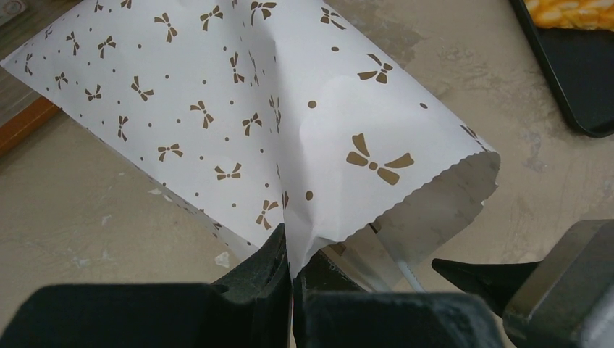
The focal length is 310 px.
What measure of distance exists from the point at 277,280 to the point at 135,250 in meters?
0.318

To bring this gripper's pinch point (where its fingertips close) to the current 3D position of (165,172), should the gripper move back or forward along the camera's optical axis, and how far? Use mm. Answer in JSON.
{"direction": "forward", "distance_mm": 59}

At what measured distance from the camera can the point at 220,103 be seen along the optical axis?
7.70 inches

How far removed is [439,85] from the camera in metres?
0.413

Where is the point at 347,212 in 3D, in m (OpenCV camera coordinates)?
(0.013, 0.012, 0.112)

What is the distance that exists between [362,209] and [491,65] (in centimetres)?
42.5

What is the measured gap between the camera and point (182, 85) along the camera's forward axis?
0.201 metres

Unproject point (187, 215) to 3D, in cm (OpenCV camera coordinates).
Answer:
(-13.8, 4.3, 34.8)

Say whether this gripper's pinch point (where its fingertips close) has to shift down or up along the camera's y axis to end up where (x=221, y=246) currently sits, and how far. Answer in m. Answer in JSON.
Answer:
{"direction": "down", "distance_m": 0.053}

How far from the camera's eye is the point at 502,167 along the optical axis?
0.409 m

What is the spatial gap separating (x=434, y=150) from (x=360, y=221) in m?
0.040

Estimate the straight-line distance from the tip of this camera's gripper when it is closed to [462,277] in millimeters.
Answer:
124

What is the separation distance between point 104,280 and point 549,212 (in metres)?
0.544

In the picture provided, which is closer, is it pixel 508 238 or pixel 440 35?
pixel 508 238

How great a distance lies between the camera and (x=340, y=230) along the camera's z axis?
0.111 metres

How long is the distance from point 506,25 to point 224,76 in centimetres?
44.2

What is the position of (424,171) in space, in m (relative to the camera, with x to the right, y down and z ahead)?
(0.042, -0.002, 0.116)

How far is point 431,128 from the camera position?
0.405ft

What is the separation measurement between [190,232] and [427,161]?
29.8 cm

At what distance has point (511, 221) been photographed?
1.314 feet

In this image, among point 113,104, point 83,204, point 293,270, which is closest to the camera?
point 293,270

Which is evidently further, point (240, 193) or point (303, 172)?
point (240, 193)

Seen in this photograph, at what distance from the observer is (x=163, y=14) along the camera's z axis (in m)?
0.199

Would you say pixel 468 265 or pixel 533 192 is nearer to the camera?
pixel 468 265

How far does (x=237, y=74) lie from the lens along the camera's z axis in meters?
0.190

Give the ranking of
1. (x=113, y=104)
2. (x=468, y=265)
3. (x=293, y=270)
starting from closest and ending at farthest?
(x=293, y=270) → (x=468, y=265) → (x=113, y=104)

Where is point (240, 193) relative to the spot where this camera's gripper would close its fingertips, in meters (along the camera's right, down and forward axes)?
(-0.037, -0.014, 0.047)
